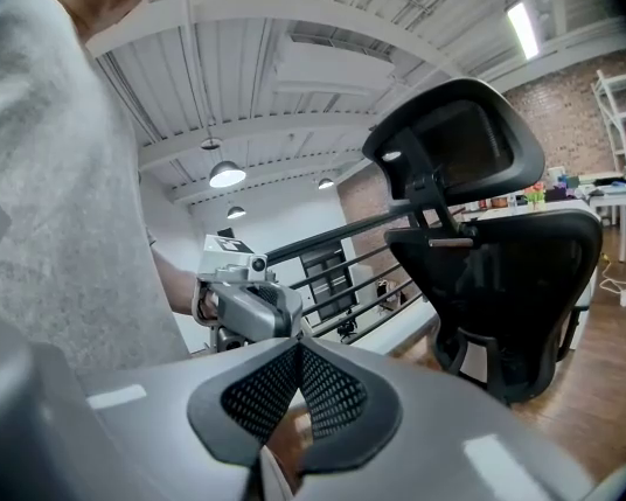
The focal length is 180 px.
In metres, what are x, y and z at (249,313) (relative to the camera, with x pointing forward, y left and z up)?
(0.131, 0.050, -0.050)

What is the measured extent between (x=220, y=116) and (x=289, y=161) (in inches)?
104.86

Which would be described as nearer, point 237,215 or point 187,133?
point 187,133

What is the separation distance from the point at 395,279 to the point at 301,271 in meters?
3.39

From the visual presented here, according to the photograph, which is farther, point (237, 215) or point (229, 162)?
point (237, 215)

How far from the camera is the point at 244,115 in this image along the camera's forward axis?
221.1 cm

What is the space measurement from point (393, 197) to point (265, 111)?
9.668 ft

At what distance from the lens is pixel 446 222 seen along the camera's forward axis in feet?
0.84

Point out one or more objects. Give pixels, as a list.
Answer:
- chair (493,251)

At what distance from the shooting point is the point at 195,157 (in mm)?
2726

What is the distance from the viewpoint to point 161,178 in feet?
9.12

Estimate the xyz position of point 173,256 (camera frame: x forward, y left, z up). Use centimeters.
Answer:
(310.3, 293.5, -11.6)

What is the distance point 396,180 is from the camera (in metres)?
0.38

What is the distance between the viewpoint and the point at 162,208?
9.588 feet

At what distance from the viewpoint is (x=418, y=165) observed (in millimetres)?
260

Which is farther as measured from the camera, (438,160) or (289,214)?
(289,214)

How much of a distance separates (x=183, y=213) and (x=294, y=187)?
12.034 ft

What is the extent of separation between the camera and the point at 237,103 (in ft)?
6.25
